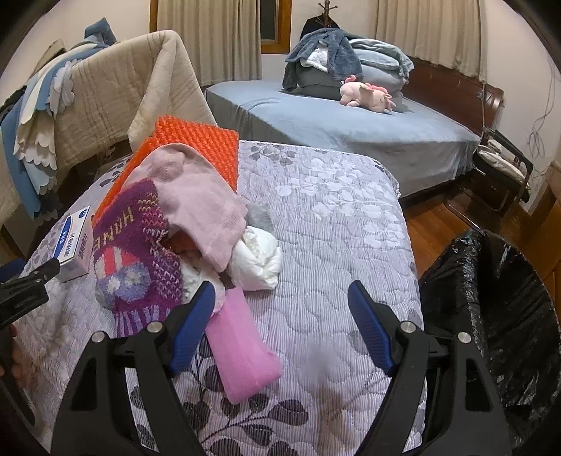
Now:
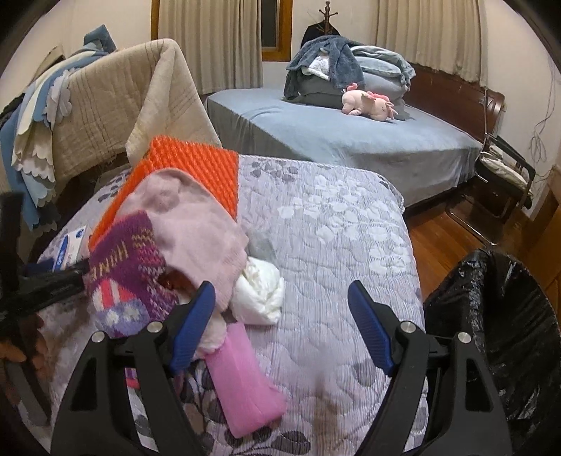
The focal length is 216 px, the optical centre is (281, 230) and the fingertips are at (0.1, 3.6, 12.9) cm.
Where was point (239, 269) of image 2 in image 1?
[238, 233]
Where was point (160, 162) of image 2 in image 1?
[165, 139]
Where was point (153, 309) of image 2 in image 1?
[155, 270]
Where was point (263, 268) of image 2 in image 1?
[261, 235]
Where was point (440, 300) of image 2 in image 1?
[434, 276]
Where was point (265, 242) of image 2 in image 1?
[263, 215]
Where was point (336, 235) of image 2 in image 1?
[332, 211]
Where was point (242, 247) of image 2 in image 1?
[241, 215]
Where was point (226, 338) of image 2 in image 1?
[225, 303]
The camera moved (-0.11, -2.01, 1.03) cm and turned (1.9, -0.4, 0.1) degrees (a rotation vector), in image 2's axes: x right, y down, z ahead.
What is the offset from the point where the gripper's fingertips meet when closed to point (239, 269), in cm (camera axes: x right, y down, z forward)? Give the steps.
In image 1: (238, 233)
Lens distortion: small
Without the rotation = (238, 233) rotated by (-1.9, 0.4, -0.1) degrees = (240, 240)
Disparity in y = 240 − 269 = -29 px
Pixels from centre = 240 − 230 = 10 px
Depth = (focal length × move down − pixels from centre × move ahead) / disparity = (216 × (-2.01) − 10 × 1.03) / (-29) = (-434.16 − 10.3) / (-29) = -444.46 / (-29) = 15.3 cm
Right of the camera ≈ -3.1 cm
Down from the camera ≈ 2.9 cm
Offset = (right, down, depth) − fingertips = (-3.1, 2.9, 15.3) − (0.1, 3.6, 12.9) = (-3.2, -0.7, 2.4) cm
Would the fingertips close on that exact spot? no
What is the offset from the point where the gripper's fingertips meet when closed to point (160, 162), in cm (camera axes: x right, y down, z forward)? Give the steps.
In image 1: (165, 139)
Lens distortion: too large to triangulate
Estimated depth ≈ 16.3 cm
Right of the camera ≈ -10.9 cm
Down from the camera ≈ -6.0 cm
Offset = (right, down, depth) − fingertips = (-10.9, -6.0, 16.3) − (0.1, 3.6, 12.9) = (-11.0, -9.6, 3.4) cm
Would the fingertips close on that exact spot? no
